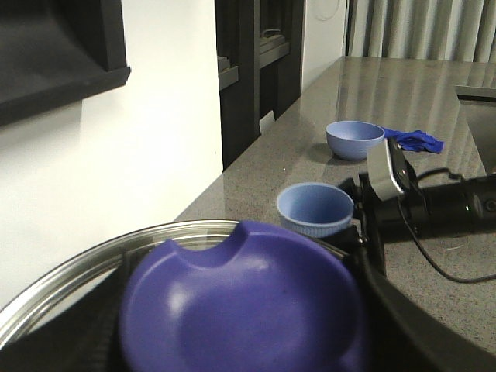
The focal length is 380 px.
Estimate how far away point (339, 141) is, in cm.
93.0
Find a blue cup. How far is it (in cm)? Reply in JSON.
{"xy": [315, 209], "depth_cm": 48.4}
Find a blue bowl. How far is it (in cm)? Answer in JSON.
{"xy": [342, 139], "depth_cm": 92.4}
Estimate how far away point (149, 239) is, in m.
0.20
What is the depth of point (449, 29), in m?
2.19
